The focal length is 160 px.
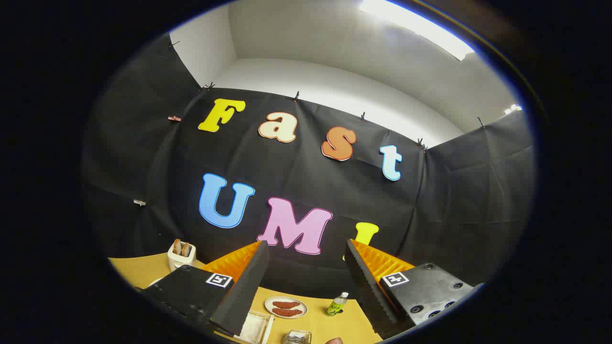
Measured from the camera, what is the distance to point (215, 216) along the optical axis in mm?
718

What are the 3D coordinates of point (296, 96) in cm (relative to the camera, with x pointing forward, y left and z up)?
(104.3, 10.1, 71.4)

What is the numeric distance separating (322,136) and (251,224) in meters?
0.72

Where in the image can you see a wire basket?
[296,337]

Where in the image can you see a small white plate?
[286, 307]

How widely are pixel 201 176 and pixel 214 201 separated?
0.20 metres

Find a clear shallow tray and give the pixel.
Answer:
(256, 326)

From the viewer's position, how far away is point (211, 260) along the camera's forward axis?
64.9 centimetres

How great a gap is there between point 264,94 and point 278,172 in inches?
28.41

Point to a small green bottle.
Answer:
(336, 305)

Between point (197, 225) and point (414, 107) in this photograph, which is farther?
point (414, 107)

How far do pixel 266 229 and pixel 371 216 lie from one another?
0.58 metres

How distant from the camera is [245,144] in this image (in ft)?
2.78

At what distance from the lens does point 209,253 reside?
2.161 ft

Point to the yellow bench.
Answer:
(325, 327)

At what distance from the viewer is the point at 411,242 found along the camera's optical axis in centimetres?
74.9

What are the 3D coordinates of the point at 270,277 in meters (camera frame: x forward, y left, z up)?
(0.675, 0.214, -0.627)

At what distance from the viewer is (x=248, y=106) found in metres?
0.93

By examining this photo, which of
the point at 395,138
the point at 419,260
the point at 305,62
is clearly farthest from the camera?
the point at 305,62

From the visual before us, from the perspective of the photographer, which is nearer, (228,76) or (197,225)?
(197,225)

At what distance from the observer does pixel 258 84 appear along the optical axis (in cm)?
148.5

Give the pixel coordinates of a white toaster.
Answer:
(179, 259)

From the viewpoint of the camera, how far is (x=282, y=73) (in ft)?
5.17
